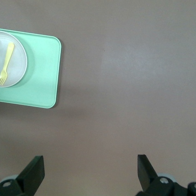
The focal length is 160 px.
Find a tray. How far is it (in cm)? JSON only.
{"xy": [42, 69], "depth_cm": 59.2}
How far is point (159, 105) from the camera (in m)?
0.61
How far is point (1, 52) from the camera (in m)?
0.58
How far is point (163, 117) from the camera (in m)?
0.62
